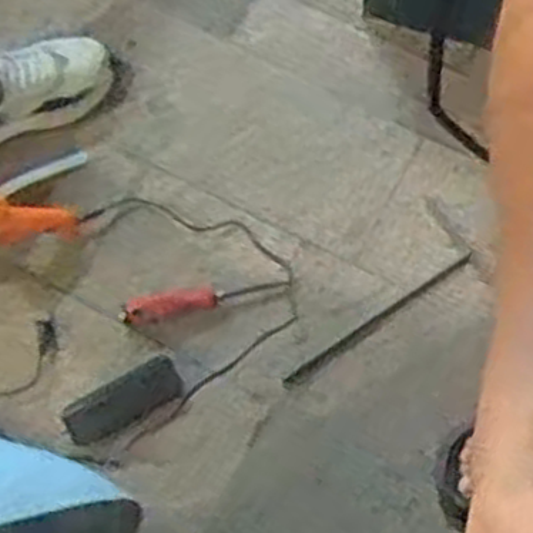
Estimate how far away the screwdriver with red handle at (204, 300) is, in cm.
125.0
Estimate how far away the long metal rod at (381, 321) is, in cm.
126.0
